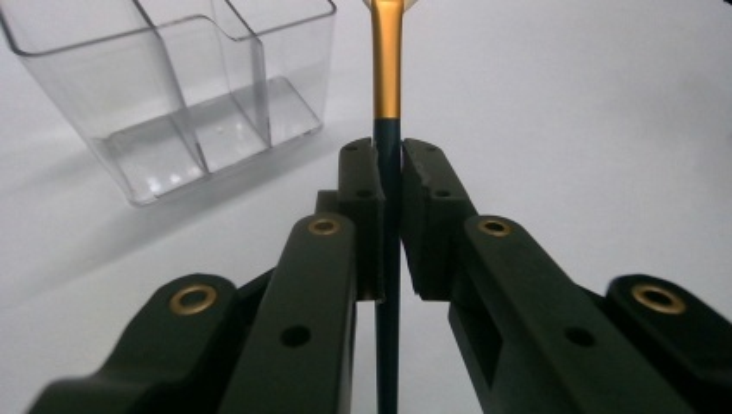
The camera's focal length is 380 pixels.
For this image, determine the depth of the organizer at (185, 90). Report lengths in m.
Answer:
0.165 m
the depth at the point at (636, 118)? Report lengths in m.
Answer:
0.314 m
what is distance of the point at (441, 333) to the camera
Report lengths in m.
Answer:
0.199 m
